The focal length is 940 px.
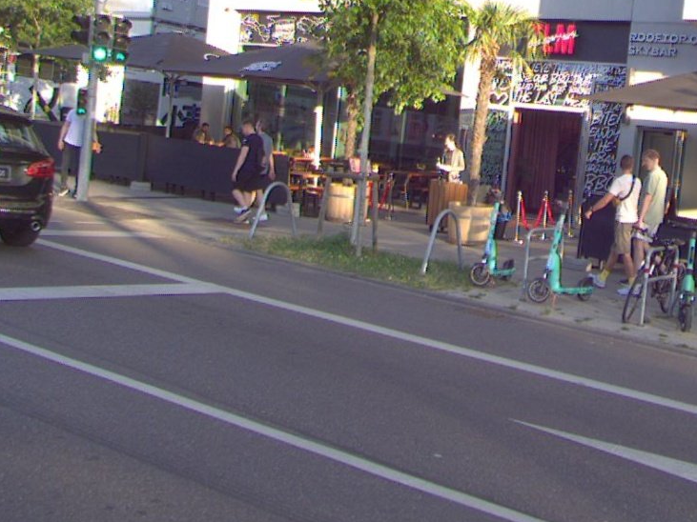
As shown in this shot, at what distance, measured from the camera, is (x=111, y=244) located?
13.2m

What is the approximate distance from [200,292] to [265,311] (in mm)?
982

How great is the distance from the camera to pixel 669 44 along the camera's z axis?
61.5 ft

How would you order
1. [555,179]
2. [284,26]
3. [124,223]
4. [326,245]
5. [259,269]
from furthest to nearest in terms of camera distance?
[284,26] → [555,179] → [124,223] → [326,245] → [259,269]

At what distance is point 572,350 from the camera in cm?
894

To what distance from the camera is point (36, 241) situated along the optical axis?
11.3 metres

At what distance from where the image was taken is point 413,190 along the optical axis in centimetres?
2312

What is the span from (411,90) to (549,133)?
967 centimetres

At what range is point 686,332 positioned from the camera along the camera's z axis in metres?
10.1

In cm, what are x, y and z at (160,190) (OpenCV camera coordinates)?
(-402, -155, 2177)

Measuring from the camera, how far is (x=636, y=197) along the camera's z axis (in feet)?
40.2

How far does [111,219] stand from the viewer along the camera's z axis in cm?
1628

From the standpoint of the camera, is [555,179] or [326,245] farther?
[555,179]

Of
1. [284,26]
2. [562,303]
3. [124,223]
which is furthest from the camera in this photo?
[284,26]

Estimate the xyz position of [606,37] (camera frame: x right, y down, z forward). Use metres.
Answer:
(5.70, -4.76, 19.98)

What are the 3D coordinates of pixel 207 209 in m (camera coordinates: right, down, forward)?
(-2.59, -0.99, 18.70)

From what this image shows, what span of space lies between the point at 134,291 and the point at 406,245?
6.83 metres

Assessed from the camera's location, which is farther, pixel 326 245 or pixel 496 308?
pixel 326 245

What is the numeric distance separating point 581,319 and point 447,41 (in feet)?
17.3

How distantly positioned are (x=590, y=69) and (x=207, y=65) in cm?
831

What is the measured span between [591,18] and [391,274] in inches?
406

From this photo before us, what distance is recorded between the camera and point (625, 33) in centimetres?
1966

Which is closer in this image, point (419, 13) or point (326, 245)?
point (419, 13)
